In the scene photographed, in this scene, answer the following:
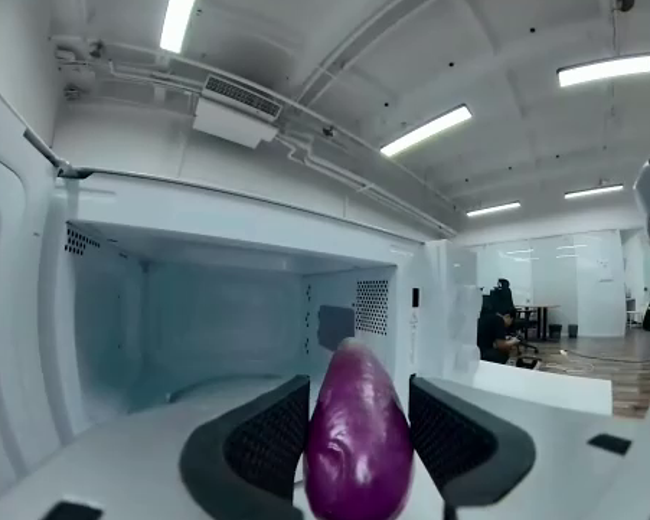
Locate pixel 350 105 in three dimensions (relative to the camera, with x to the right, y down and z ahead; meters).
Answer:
(0.298, -2.159, 2.716)

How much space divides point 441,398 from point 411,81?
10.661 feet

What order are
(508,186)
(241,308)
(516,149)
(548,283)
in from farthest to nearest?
1. (508,186)
2. (548,283)
3. (516,149)
4. (241,308)

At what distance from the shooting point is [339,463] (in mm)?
60

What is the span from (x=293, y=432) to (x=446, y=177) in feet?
16.863

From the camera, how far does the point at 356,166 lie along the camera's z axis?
11.327ft

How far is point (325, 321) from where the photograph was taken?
35.0 cm

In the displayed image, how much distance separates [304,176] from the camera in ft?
10.739

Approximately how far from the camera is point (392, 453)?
0.203ft

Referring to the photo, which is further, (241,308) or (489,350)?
(489,350)

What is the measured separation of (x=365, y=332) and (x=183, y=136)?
314.1 cm

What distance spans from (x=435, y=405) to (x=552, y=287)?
553.8 centimetres

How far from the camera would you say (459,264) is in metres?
0.235

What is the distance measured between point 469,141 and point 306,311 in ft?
13.386

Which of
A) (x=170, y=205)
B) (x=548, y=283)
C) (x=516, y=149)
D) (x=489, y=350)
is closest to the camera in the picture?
(x=170, y=205)

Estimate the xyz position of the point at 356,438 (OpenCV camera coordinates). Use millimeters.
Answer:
(10, 67, 66)

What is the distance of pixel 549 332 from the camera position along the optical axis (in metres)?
2.807

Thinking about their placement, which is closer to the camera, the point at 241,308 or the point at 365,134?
the point at 241,308

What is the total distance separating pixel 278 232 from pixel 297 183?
325.4cm

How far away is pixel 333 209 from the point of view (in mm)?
3545

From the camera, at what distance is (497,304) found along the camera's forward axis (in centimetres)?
267.6

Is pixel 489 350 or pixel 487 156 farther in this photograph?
pixel 487 156

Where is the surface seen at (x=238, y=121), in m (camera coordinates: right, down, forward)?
(-0.987, -1.530, 2.198)
